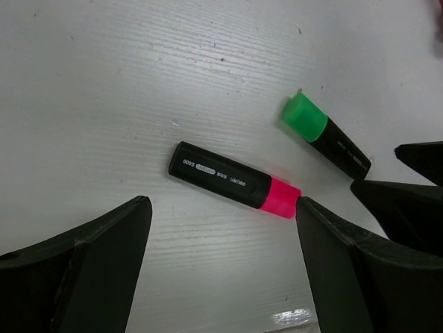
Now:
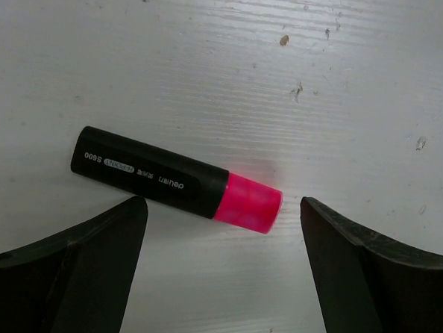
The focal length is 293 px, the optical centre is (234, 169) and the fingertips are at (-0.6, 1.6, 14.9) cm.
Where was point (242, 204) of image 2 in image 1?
[279, 197]
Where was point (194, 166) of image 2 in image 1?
[251, 172]
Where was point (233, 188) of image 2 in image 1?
[274, 187]
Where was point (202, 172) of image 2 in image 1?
[255, 176]
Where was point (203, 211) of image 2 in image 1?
[254, 203]
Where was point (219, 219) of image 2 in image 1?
[264, 209]
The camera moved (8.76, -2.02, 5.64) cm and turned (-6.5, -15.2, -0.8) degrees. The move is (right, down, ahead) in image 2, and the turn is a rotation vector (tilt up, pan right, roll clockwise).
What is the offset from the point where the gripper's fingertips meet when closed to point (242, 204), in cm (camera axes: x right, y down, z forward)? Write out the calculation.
Same point in image 1: (279, 197)
Lens distortion: small
With the camera's turn undone = (279, 197) rotated by (6.5, 15.2, 0.8) degrees = (363, 166)
Parallax in x = 363 - 242 = 121 px
Pixels from centre = 363 - 234 = 129 px
Depth = (focal length * move right - pixels from centre * move ahead) / parallax = (293 * 8.76 - 129 * 5.64) / 121 = (2566.68 - 727.56) / 121 = 1839.12 / 121 = 15.2 cm
Right of the camera = (x - centre x) * depth / focal length = (242 - 234) * 15.2 / 293 = 0.4 cm
Down from the camera = (y - centre y) * depth / focal length = (204 - 169) * 15.2 / 293 = 1.8 cm
From the fingertips = (right, down, depth) - fingertips = (0.4, 1.8, 15.2) - (-0.6, 1.6, 14.9) = (1.0, 0.2, 0.3) cm
Is that point where the fingertips would close? yes
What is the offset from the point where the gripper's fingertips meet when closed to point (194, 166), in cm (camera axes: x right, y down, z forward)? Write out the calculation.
Same point in image 1: (251, 172)
Lens distortion: small
With the camera's turn undone = (251, 172) rotated by (6.5, 15.2, 0.8) degrees = (333, 139)
Parallax in x = 333 - 194 = 139 px
Pixels from centre = 333 - 234 = 99 px
Depth = (focal length * move right - pixels from centre * move ahead) / parallax = (293 * 8.76 - 99 * 5.64) / 139 = (2566.68 - 558.36) / 139 = 2008.32 / 139 = 14.4 cm
Right of the camera = (x - centre x) * depth / focal length = (194 - 234) * 14.4 / 293 = -2.0 cm
Down from the camera = (y - centre y) * depth / focal length = (166 - 169) * 14.4 / 293 = -0.1 cm
From the fingertips = (right, down, depth) - fingertips = (-2.0, -0.1, 14.4) - (-0.6, 1.6, 14.9) = (-1.4, -1.7, -0.5) cm
Is that point where the fingertips would close? maybe
